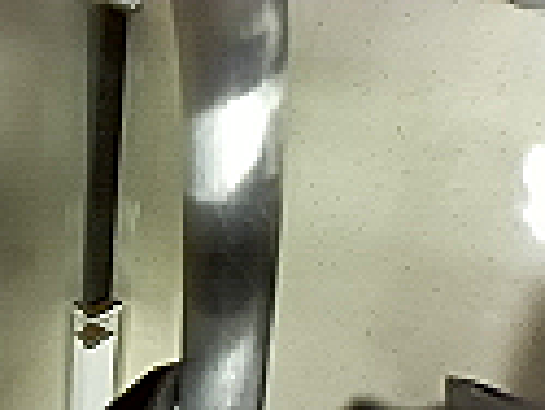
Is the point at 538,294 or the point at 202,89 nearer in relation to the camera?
the point at 202,89

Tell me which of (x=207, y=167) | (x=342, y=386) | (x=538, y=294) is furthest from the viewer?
(x=342, y=386)

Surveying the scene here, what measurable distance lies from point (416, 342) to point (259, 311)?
529 millimetres

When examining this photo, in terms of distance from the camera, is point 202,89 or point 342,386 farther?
point 342,386

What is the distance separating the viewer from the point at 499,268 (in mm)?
597

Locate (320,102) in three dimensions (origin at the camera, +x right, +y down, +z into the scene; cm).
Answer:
(7.9, -17.1, 66.0)

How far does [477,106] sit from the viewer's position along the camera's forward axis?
23.32 inches

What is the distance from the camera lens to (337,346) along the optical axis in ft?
2.25

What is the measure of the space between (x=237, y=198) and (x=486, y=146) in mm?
524

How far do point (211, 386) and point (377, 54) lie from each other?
587mm

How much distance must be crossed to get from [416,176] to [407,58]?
182mm

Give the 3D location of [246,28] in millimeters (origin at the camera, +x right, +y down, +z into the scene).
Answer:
(-13, -88, 196)

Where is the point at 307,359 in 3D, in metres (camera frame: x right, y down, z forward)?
(0.061, 0.276, 0.703)

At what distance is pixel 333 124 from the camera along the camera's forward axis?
658 millimetres

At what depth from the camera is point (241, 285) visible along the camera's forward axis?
19.7cm

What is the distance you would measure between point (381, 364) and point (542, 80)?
49.2cm

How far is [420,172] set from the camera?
621mm

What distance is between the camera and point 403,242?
635 millimetres

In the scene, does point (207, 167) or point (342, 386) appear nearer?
point (207, 167)

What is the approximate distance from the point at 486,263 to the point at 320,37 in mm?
437

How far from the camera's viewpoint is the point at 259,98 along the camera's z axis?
0.667 ft

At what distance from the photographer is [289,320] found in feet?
2.32

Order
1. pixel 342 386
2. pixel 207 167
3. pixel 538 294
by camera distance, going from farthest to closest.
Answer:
pixel 342 386 → pixel 538 294 → pixel 207 167
